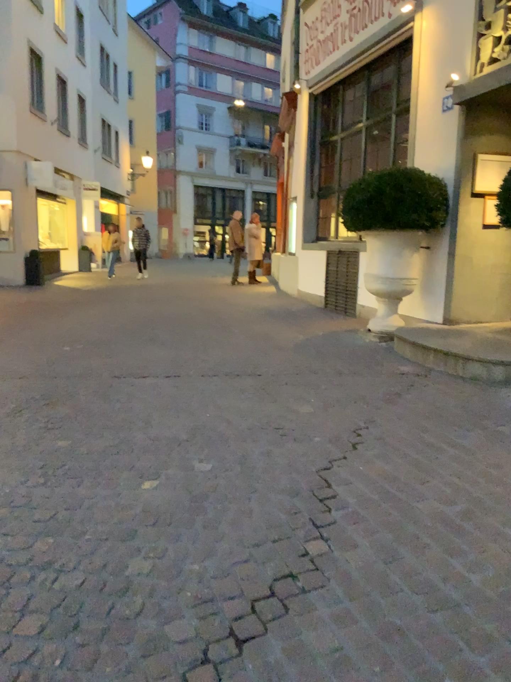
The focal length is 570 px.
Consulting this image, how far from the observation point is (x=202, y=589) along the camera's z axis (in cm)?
205

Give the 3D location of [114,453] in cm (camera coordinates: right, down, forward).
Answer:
(-82, 70, 330)

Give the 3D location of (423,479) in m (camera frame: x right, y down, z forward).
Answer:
(0.83, 0.72, 2.78)

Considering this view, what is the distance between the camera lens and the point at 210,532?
2414 millimetres

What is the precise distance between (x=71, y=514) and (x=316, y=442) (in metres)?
1.40

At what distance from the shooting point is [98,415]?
13.0 ft

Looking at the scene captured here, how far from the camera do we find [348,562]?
2.15m

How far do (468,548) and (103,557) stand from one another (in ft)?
4.72

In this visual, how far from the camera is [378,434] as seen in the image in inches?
133

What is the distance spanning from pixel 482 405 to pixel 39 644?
9.86 ft

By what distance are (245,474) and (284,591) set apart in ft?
3.17

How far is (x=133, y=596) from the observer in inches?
80.0

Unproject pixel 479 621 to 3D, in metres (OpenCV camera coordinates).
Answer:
(0.71, 0.91, 1.79)

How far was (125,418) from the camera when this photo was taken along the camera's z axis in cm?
387

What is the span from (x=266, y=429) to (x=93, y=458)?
1053 mm

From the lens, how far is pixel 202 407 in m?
4.01

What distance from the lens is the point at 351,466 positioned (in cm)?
296

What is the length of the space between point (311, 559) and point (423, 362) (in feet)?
9.66
